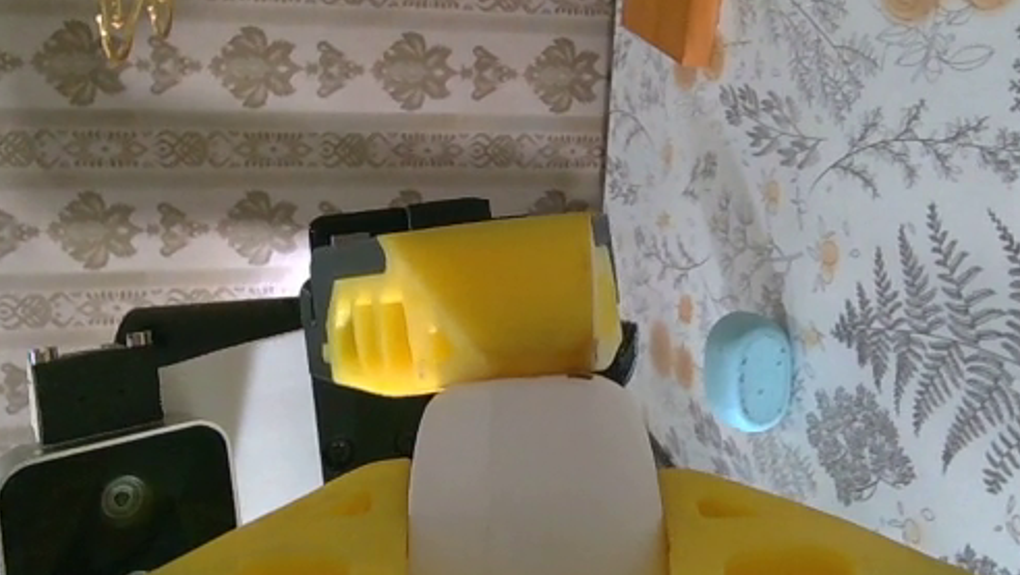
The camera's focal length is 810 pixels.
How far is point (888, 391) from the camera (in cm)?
33.8
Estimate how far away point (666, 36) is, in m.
0.515
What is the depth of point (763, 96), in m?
0.434
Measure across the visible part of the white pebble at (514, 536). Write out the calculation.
Real span ≈ 2.4 cm
Endpoints: (409, 536), (664, 536)
Span in pixels = 664 − 409 = 255 px
